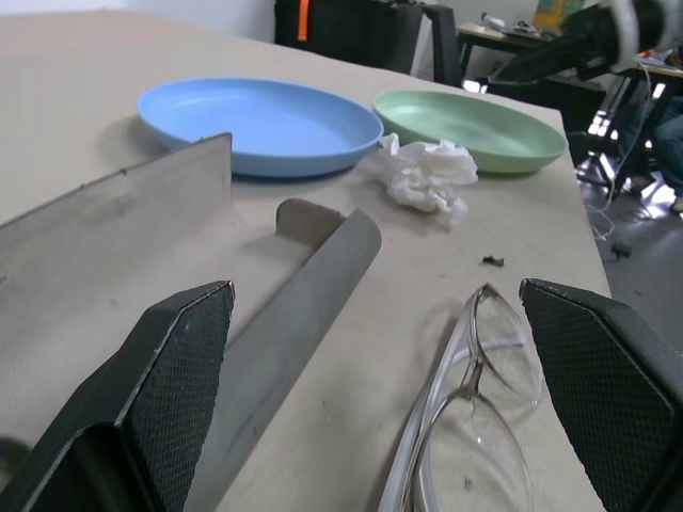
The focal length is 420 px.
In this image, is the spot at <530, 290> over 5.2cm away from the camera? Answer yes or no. Yes
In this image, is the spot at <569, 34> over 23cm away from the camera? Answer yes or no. Yes
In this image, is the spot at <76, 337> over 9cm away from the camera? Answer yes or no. Yes
